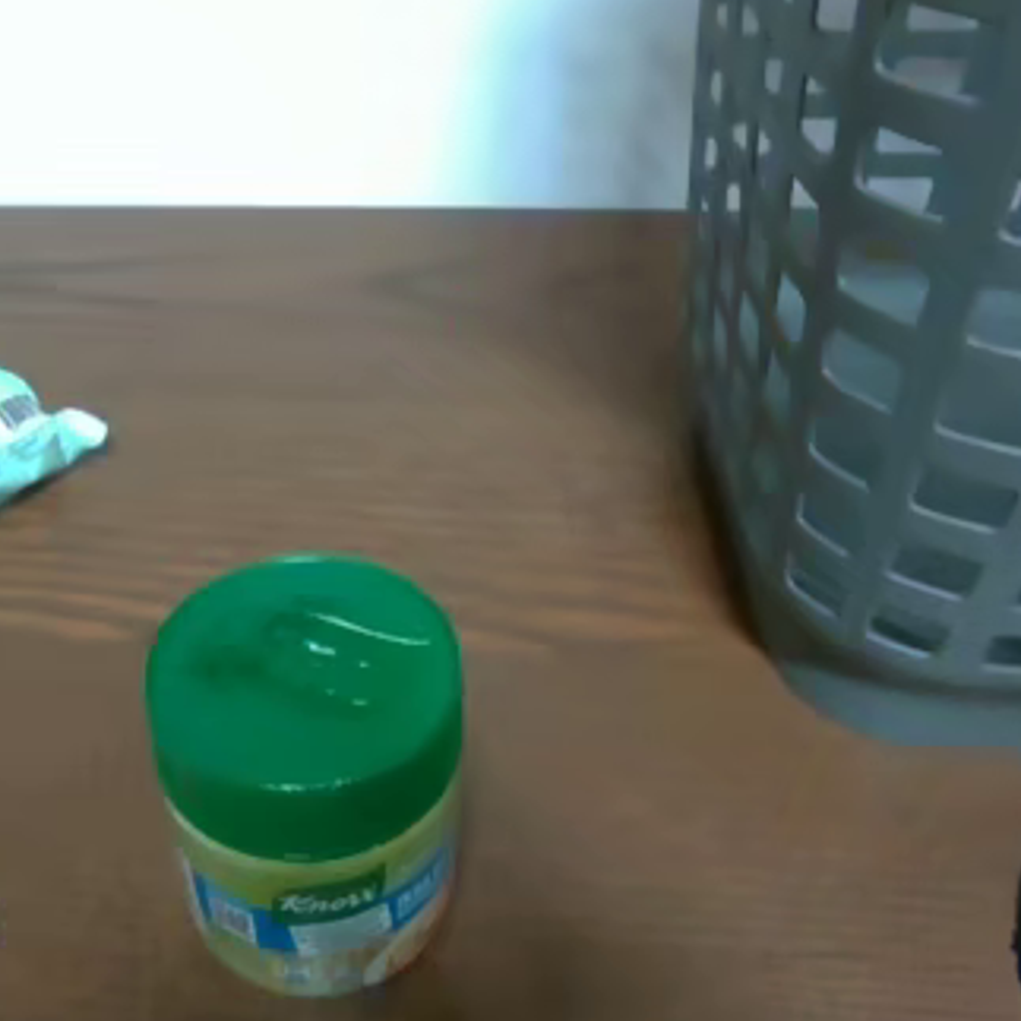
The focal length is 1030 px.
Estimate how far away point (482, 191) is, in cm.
60.7
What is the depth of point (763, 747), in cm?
29.7
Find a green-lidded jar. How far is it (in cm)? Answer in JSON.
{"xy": [301, 684], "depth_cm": 20.7}
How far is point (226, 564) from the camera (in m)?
0.364
